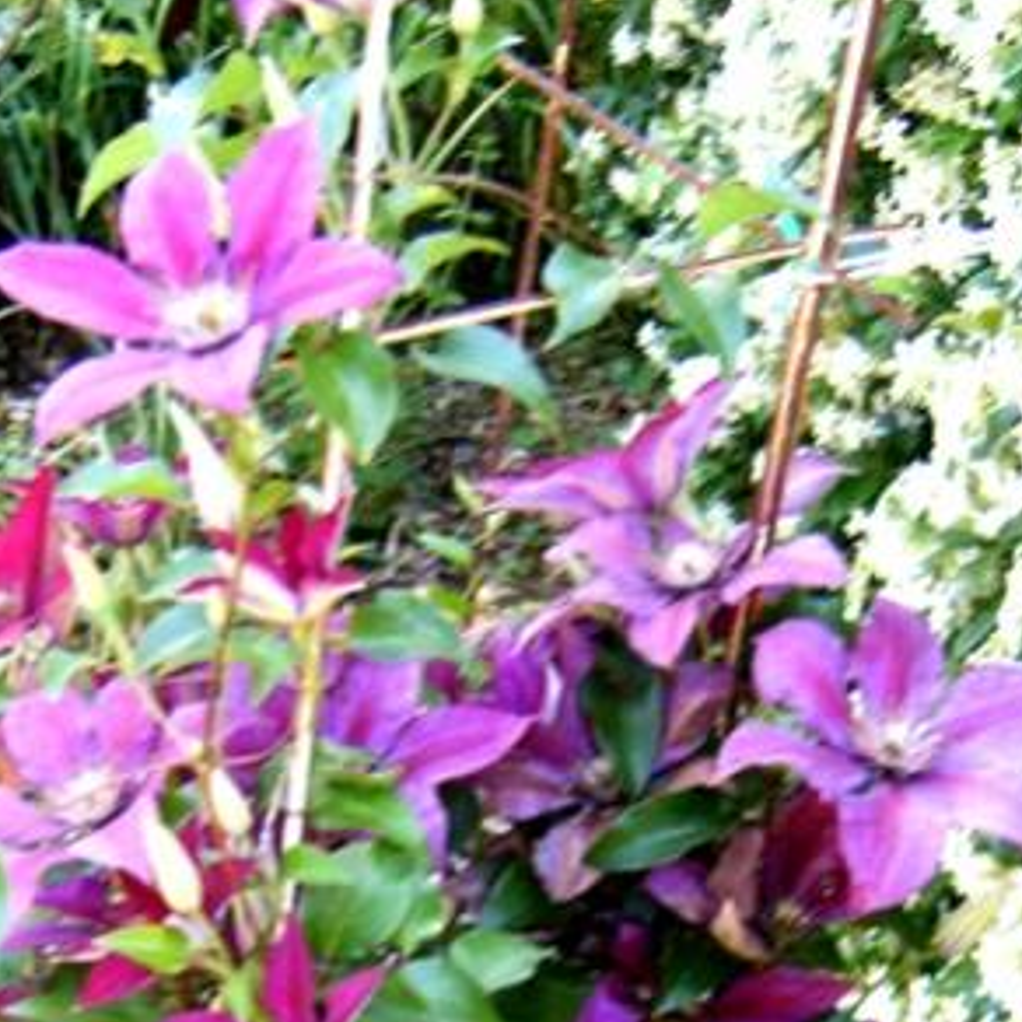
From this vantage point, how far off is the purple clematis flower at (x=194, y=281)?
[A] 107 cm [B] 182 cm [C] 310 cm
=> [A]
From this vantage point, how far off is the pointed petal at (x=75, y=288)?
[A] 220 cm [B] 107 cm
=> [B]
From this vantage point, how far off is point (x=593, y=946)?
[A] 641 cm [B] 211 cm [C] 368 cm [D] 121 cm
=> [D]
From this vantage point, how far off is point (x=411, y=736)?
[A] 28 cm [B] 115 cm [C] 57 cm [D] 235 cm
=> [B]
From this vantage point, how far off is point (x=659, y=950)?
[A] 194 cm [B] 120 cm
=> [B]
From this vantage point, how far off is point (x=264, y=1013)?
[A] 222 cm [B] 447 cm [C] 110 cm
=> [C]
